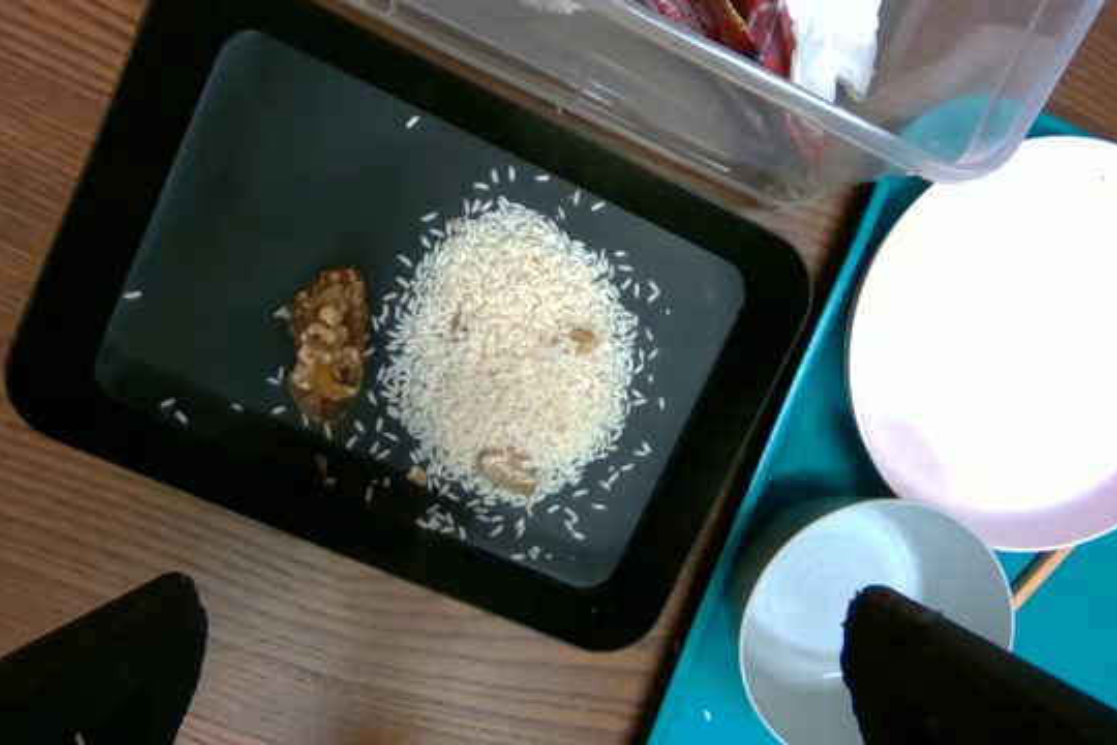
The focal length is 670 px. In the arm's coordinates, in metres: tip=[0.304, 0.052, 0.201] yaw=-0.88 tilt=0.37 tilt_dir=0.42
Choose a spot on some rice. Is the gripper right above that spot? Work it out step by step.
Rice: at (491, 381)
Where the gripper would land: (478, 405)
Error right in the picture ≈ 0.005 m
Error up in the picture ≈ 0.010 m
Picture right, in the arm's axes = (cos(yaw), sin(yaw)) = (cos(-0.88), sin(-0.88)) = (0.637, -0.771)
Picture up, in the arm's axes = (-sin(yaw), cos(yaw)) = (0.771, 0.637)
Move = error right * picture right + error up * picture up = 0.005 * (0.637, -0.771) + 0.010 * (0.771, 0.637) = (0.011, 0.003) m
Target = tip + move = (0.304, 0.052) + (0.011, 0.003) = (0.315, 0.055) m
Length of the move = sqrt(0.011^2 + 0.003^2) = 0.011 m
Lined up (within 0.02 m)? 0.011 < 0.02, so yes
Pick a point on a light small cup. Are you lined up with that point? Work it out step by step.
Light small cup: at (840, 547)
Where the gripper would land: (478, 405)
Error right in the picture ≈ 0.170 m
Error up in the picture ≈ -0.069 m
Picture right, in the arm's axes = (cos(yaw), sin(yaw)) = (cos(-0.88), sin(-0.88)) = (0.637, -0.771)
Picture up, in the arm's axes = (-sin(yaw), cos(yaw)) = (0.771, 0.637)
Move = error right * picture right + error up * picture up = 0.170 * (0.637, -0.771) + (-0.069) * (0.771, 0.637) = (0.055, -0.175) m
Target = tip + move = (0.304, 0.052) + (0.055, -0.175) = (0.359, -0.123) m
Length of the move = sqrt(0.055^2 + (-0.175)^2) = 0.183 m
Lined up (within 0.02 m)? 0.183 >= 0.02, so no
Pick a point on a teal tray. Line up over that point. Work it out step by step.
Teal tray: at (1101, 632)
Where the gripper would land: (478, 405)
Error right in the picture ≈ 0.320 m
Error up in the picture ≈ -0.122 m
Picture right, in the arm's axes = (cos(yaw), sin(yaw)) = (cos(-0.88), sin(-0.88)) = (0.637, -0.771)
Picture up, in the arm's axes = (-sin(yaw), cos(yaw)) = (0.771, 0.637)
Move = error right * picture right + error up * picture up = 0.320 * (0.637, -0.771) + (-0.122) * (0.771, 0.637) = (0.110, -0.324) m
Target = tip + move = (0.304, 0.052) + (0.110, -0.324) = (0.414, -0.272) m
Length of the move = sqrt(0.110^2 + (-0.324)^2) = 0.342 m
Already lined up (within 0.02 m)? 0.342 >= 0.02, so no
